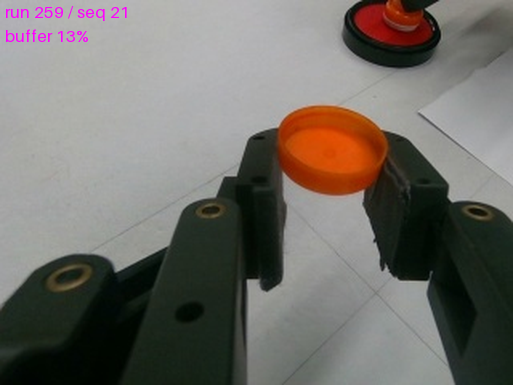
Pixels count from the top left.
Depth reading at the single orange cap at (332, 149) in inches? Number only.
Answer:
4.0
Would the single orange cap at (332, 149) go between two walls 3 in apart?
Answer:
yes
